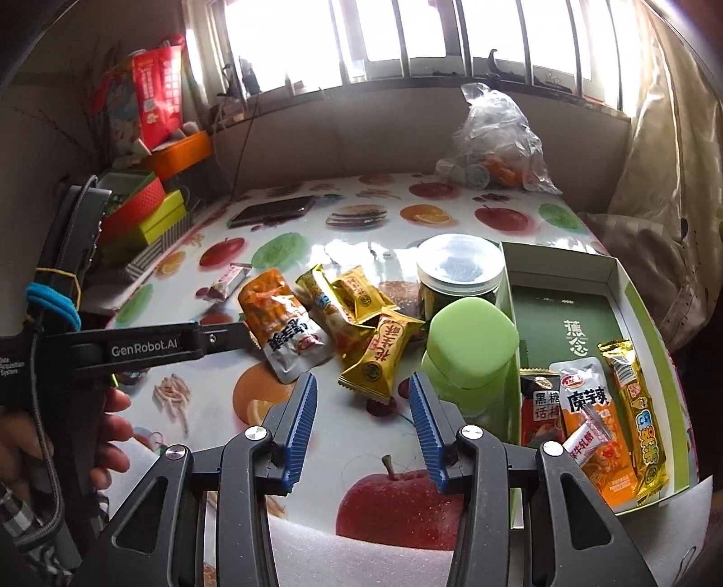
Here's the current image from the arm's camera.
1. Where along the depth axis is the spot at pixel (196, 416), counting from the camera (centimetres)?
19.7 centimetres, roughly.
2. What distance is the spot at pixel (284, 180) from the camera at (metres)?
Estimated at 0.643 metres.
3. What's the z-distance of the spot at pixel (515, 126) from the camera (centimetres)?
It's roughly 33.5 centimetres from the lens.
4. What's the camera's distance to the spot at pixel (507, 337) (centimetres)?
I'd say 13.7 centimetres.
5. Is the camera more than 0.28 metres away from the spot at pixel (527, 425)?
No.
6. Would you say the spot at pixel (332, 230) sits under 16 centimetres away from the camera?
No.
